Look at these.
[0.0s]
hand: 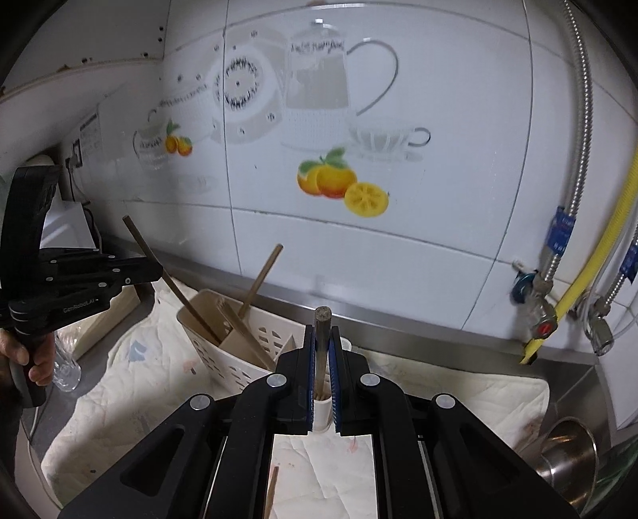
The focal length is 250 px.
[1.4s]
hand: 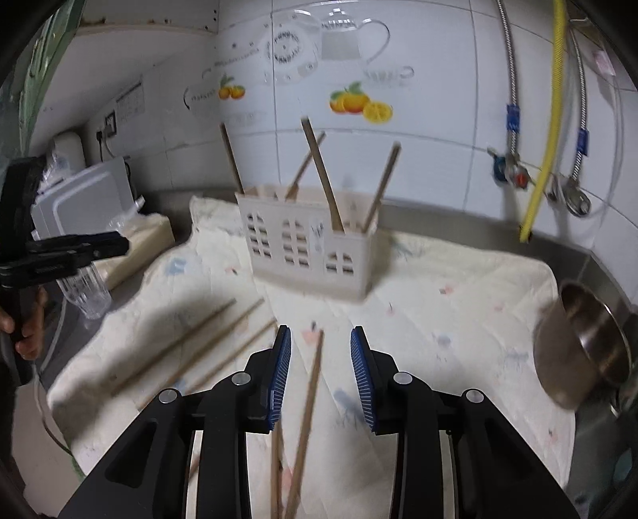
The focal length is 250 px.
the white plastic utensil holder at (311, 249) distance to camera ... 0.317 metres
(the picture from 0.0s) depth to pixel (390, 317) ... 0.304 metres
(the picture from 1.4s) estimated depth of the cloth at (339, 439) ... 0.191 metres
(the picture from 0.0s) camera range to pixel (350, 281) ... 0.304 metres
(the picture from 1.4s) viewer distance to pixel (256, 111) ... 0.366 metres
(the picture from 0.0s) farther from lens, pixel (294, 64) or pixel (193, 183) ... Pixel (193, 183)
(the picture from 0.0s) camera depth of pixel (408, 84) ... 0.162 metres
